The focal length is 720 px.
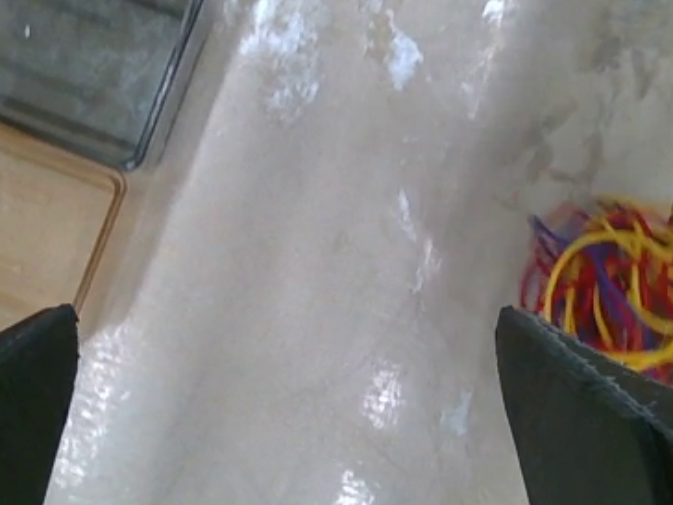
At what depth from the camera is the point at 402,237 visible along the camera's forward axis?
321 millimetres

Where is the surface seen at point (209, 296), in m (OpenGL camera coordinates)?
(-0.055, -0.019, -0.315)

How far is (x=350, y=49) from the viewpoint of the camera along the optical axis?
314 millimetres

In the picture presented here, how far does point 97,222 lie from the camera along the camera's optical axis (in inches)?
12.11

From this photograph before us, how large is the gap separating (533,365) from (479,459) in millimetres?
220

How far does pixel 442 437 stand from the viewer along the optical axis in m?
0.33

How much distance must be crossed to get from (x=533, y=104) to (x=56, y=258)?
221mm

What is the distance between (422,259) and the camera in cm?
32.3

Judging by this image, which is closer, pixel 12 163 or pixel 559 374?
pixel 559 374

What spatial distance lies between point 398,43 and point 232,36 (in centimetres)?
7.3

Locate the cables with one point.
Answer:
[646, 293]

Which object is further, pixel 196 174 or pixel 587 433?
pixel 196 174

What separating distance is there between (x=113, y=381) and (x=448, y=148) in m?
0.18

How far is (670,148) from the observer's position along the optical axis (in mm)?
331

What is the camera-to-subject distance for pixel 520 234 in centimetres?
32.7

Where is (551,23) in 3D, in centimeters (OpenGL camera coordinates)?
(9.8, 10.4, -32.2)

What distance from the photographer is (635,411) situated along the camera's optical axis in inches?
3.65
